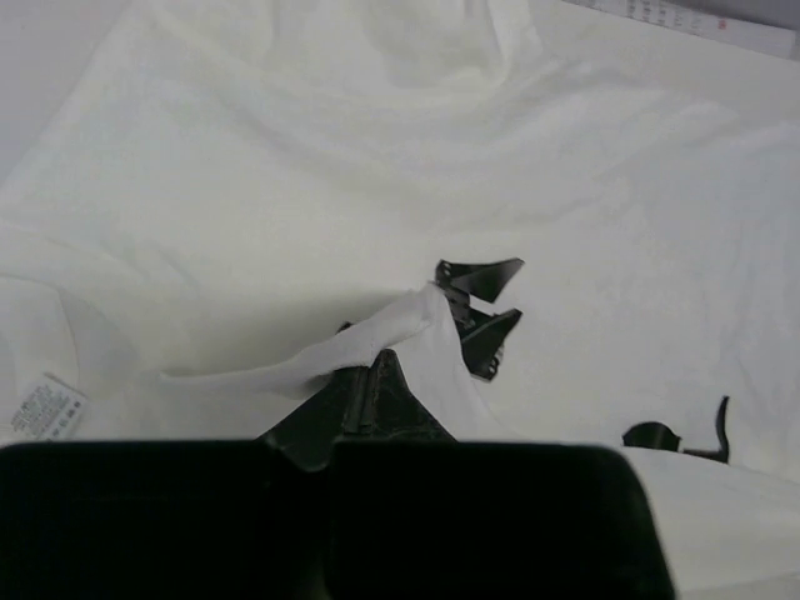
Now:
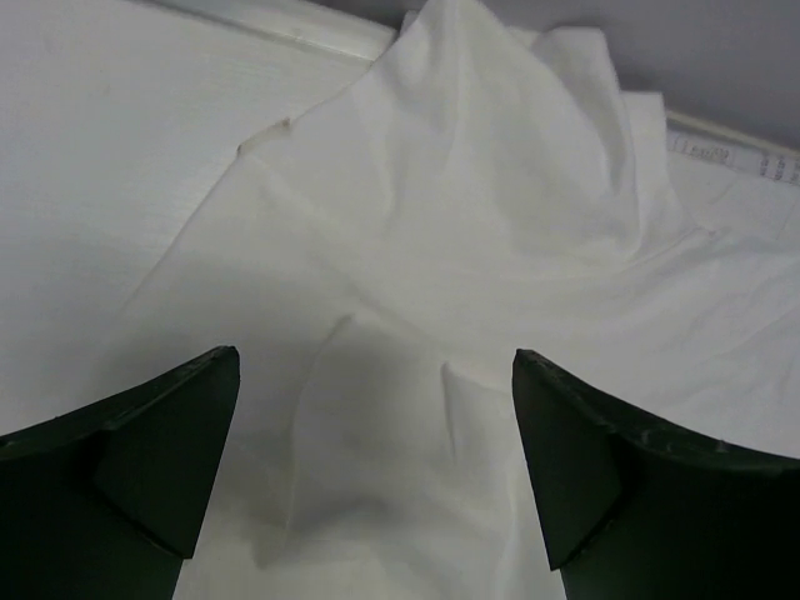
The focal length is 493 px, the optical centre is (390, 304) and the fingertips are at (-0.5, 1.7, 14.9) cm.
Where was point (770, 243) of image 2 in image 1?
[632, 76]
